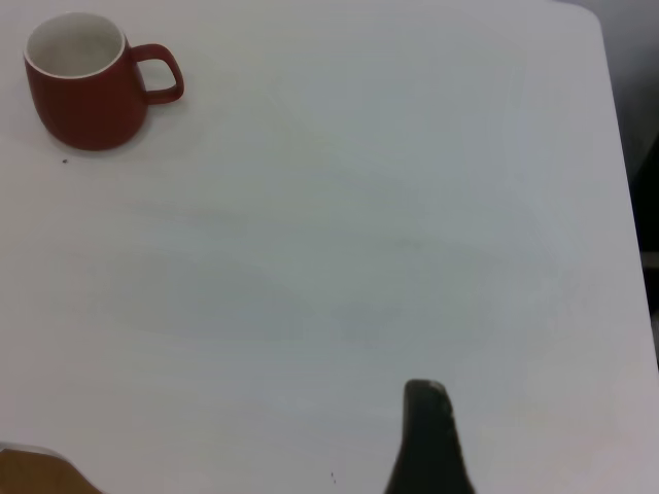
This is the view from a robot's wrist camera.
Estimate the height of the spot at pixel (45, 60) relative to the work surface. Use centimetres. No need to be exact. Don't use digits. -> Seven centimetres
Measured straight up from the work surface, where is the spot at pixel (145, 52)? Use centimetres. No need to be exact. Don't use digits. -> Six centimetres
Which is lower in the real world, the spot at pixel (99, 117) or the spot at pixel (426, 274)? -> The spot at pixel (426, 274)
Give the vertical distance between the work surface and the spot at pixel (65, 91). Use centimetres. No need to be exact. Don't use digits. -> Eight centimetres
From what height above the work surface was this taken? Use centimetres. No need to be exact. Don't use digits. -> Forty-six centimetres
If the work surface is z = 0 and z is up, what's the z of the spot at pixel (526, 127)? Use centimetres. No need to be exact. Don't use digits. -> Zero centimetres
